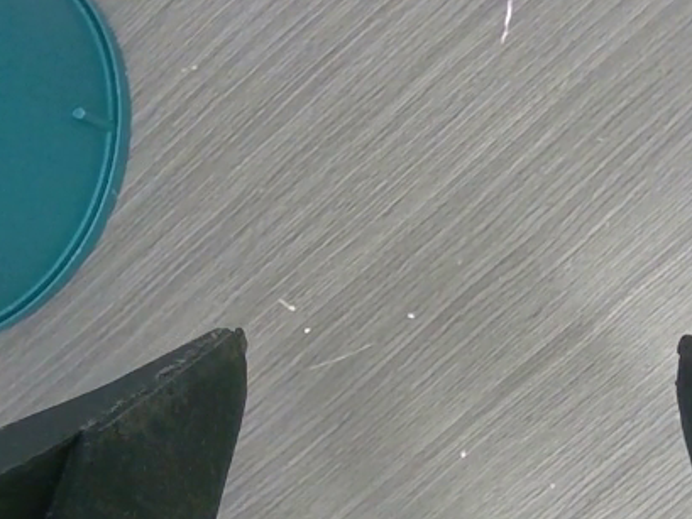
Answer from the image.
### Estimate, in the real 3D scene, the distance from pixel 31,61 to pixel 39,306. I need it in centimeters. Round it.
14

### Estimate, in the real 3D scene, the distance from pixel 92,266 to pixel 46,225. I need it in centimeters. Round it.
4

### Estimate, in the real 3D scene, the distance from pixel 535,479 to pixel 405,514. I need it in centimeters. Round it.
7

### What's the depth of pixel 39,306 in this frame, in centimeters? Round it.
44

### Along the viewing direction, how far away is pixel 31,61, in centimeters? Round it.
38

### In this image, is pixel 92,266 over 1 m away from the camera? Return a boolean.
False

